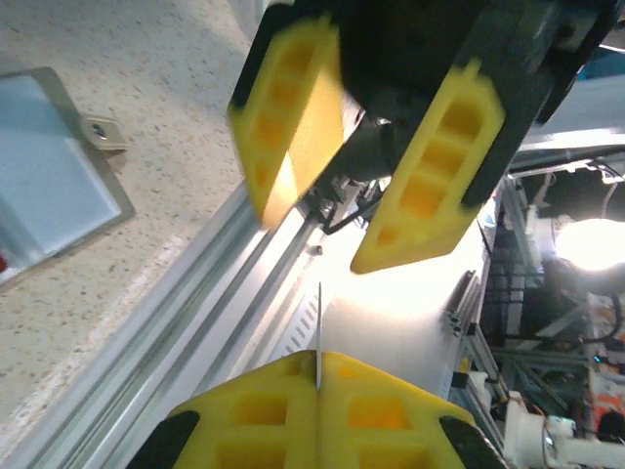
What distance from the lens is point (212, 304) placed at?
316 millimetres

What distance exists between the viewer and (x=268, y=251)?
1.215ft

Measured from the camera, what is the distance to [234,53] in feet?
1.166

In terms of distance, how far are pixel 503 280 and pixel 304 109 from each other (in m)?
3.892

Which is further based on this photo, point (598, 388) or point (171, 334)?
point (598, 388)

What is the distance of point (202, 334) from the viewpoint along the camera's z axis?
1.003 ft

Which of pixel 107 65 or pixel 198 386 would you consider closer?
pixel 107 65

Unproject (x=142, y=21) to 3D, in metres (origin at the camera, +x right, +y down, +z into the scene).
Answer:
(-0.130, -0.162, 0.286)

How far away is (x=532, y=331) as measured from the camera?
10.858 feet

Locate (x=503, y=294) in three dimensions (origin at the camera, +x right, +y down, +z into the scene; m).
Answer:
(1.764, 0.560, 3.492)

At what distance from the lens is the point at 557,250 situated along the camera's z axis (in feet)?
2.923

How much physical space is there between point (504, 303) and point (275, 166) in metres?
3.833

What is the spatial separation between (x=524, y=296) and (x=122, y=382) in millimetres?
3853

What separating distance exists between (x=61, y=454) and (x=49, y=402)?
0.033 meters

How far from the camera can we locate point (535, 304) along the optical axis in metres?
3.397

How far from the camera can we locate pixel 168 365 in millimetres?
281

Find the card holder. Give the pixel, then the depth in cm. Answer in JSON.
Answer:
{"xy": [49, 167], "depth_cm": 22.4}

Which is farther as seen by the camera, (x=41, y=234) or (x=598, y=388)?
(x=598, y=388)
